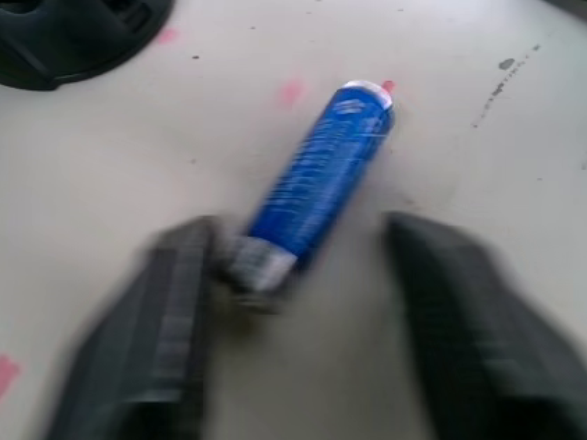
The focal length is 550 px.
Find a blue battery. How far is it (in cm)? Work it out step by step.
Position in the image: (280, 244)
Edges: (285, 172), (341, 209)
Apparent size = sqrt((341 - 285)^2 + (209 - 172)^2) = 67 px
Real size: about 1.2 cm
Depth = focal length * real size / apparent size = 550 * 1.2 / 67 = 9.9 cm
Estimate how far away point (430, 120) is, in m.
0.120
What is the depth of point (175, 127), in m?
0.126
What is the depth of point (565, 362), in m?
0.063
